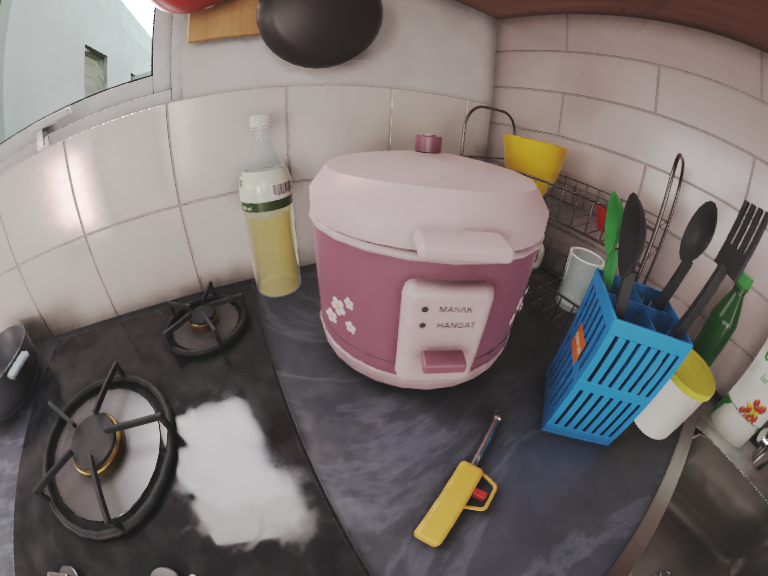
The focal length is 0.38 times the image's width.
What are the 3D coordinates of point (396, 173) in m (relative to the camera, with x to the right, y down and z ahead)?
(0.011, -0.097, 0.234)

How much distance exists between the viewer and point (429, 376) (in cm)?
28.2

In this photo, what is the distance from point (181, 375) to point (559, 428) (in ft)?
1.565

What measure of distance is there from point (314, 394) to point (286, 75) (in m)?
0.487

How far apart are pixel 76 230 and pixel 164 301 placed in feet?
0.747

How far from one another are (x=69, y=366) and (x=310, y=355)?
44.9 cm

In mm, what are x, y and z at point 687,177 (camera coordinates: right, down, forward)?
(501, -182, 264)

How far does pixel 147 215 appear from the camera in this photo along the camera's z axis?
0.364 m

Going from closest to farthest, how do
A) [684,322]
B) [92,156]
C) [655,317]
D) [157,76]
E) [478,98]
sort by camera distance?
1. [684,322]
2. [655,317]
3. [92,156]
4. [157,76]
5. [478,98]

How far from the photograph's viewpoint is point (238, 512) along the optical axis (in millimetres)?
186

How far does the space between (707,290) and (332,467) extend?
39.4 cm

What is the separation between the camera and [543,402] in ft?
1.027

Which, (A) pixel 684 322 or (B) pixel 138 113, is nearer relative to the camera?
(A) pixel 684 322

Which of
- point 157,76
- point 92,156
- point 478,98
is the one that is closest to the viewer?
point 92,156

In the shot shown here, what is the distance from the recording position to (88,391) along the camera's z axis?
9.52 inches

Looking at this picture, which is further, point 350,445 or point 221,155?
point 221,155

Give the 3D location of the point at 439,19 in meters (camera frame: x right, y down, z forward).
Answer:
(0.116, -0.560, 0.415)

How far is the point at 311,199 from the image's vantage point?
0.279 metres

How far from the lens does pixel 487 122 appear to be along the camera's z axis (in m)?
0.607

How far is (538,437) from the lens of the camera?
0.891 ft

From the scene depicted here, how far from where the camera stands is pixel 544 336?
0.419 metres

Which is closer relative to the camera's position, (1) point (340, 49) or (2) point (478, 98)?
(1) point (340, 49)

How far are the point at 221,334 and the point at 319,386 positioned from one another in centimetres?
17.6
